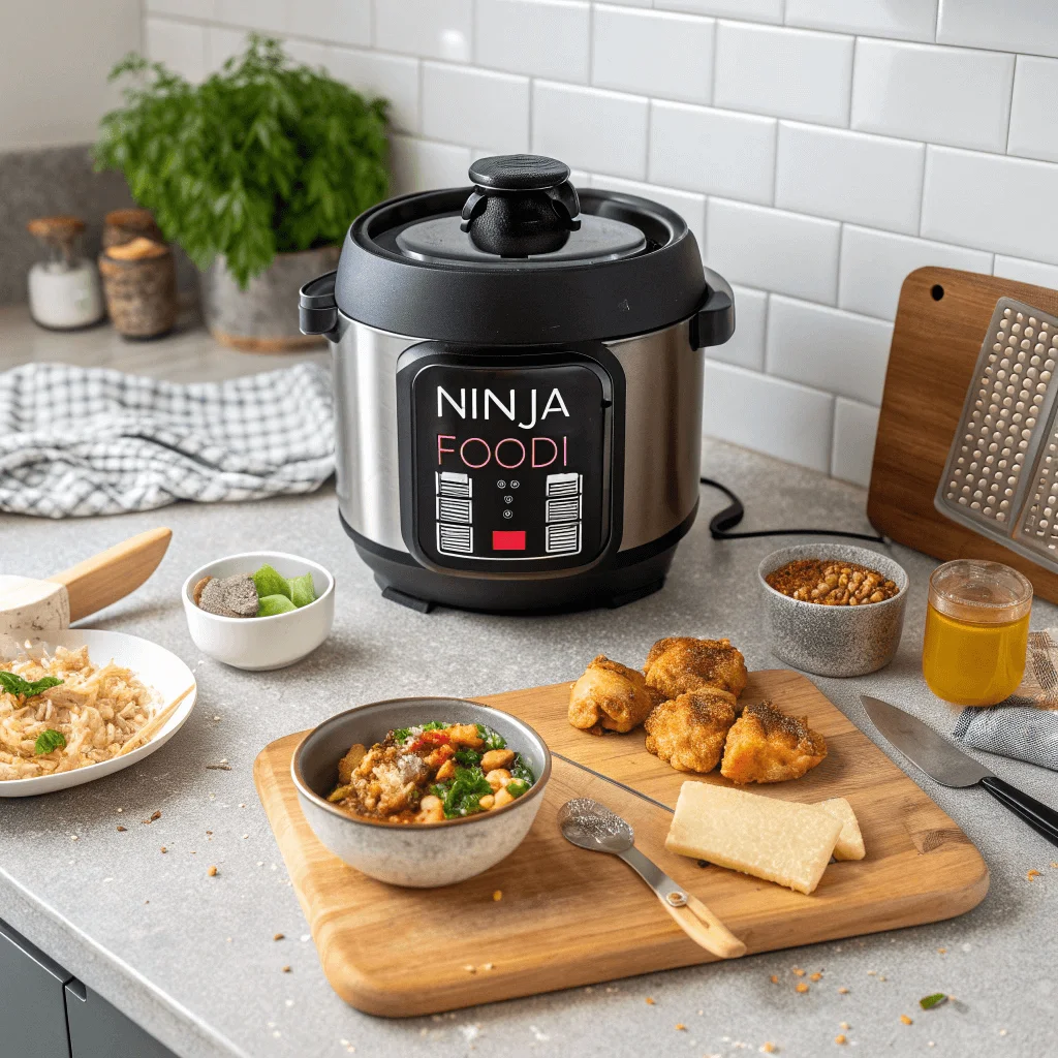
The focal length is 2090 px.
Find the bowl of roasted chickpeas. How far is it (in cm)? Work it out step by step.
Position in the image: (423, 788)
Edges: (298, 790), (545, 784)
Size in pixels = sqrt((545 - 298)^2 + (790 - 784)^2) = 247 px
True size: about 14.8 cm
Depth = focal length * true size / size in pixels = 2090 * 14.8 / 247 = 125.2 cm
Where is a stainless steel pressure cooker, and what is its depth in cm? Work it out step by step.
Position in the image: (520, 390)
Edges: (514, 609), (523, 155)
Size in pixels = sqrt((523 - 514)^2 + (609 - 155)^2) = 454 px
True size: about 31.8 cm
Depth = focal length * true size / size in pixels = 2090 * 31.8 / 454 = 146.4 cm
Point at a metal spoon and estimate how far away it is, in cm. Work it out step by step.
Position in the image: (671, 896)
Edges: (567, 801), (739, 956)
Size in pixels = sqrt((739 - 567)^2 + (956 - 801)^2) = 232 px
True size: about 13.6 cm
Depth = focal length * true size / size in pixels = 2090 * 13.6 / 232 = 122.5 cm
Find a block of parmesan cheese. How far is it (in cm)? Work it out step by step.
Position in the image: (754, 835)
Edges: (674, 816), (831, 851)
Size in pixels = sqrt((831 - 674)^2 + (851 - 816)^2) = 161 px
True size: about 9.5 cm
Depth = focal length * true size / size in pixels = 2090 * 9.5 / 161 = 123.3 cm
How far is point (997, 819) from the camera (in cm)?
131.1
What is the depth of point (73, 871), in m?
1.26
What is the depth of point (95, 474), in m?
1.80
